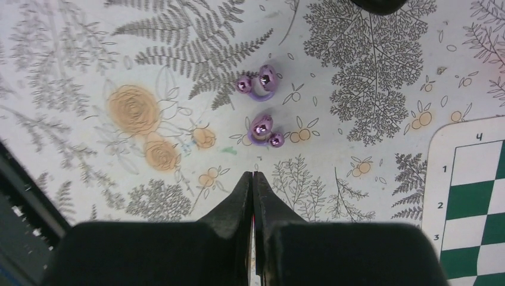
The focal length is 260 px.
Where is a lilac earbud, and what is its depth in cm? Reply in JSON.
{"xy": [260, 128], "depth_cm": 19.6}
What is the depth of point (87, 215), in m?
0.236
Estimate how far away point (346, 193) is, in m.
0.228
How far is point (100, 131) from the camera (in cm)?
20.6
